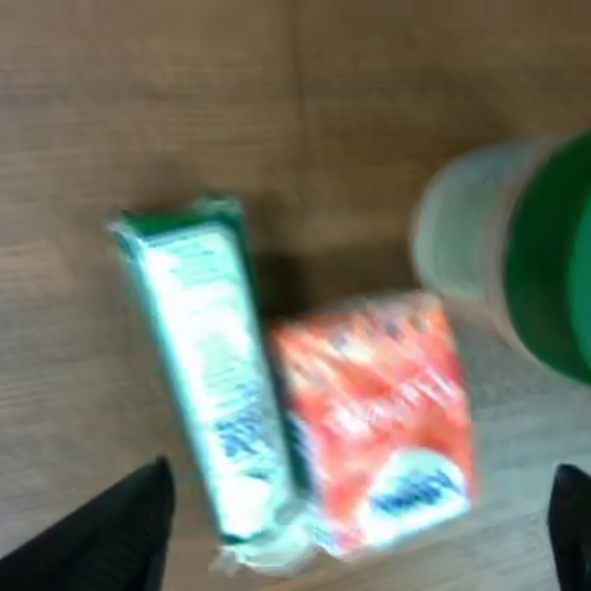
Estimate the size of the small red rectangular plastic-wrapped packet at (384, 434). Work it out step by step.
Physical span: about 7.1 cm
Edges: (356, 308), (407, 534)
Span in the image = sqrt((407 - 356)^2 + (534 - 308)^2) = 232 px
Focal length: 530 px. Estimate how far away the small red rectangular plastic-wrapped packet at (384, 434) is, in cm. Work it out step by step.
Depth = focal length * physical span / span in the image = 530 * 7.1 / 232 = 16.2 cm
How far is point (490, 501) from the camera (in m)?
0.21
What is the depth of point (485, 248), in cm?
13.5
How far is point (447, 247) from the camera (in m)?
0.16
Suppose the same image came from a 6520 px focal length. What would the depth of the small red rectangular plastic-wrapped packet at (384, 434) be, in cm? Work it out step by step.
Depth = focal length * physical span / span in the image = 6520 * 7.1 / 232 = 199.5 cm
